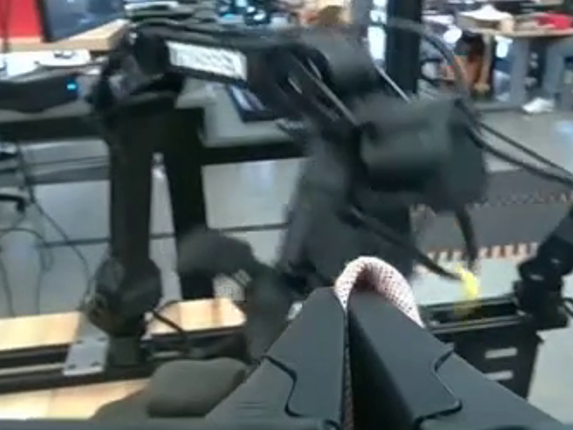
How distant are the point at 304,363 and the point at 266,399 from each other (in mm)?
10

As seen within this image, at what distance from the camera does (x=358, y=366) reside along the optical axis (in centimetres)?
8.6

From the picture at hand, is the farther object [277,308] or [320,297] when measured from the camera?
[277,308]

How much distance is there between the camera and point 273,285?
401 mm

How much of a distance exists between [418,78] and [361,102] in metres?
0.308

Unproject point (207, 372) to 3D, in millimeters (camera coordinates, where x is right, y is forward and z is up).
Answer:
(-80, 571, -160)

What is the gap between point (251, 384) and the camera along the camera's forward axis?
0.067 m

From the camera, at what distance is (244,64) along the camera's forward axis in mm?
438

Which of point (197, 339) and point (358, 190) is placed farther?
point (197, 339)

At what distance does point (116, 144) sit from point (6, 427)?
0.566 m

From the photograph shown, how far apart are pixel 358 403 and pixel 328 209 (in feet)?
1.033

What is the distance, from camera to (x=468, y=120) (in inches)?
15.58

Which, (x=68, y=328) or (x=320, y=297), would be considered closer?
(x=320, y=297)

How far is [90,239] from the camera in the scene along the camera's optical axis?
2845mm

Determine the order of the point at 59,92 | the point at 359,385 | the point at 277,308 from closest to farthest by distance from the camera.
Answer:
the point at 359,385, the point at 277,308, the point at 59,92

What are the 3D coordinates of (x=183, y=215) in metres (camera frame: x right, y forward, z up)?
(-0.229, 1.256, 0.000)

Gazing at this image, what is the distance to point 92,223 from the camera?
9.931ft

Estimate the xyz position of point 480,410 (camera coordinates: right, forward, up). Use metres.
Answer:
(0.021, 0.060, -0.021)

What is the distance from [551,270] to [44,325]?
30.12 inches

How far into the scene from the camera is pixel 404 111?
399 millimetres

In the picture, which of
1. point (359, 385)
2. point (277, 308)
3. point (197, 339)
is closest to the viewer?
point (359, 385)

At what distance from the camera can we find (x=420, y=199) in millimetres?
380

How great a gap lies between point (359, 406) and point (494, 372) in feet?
2.729
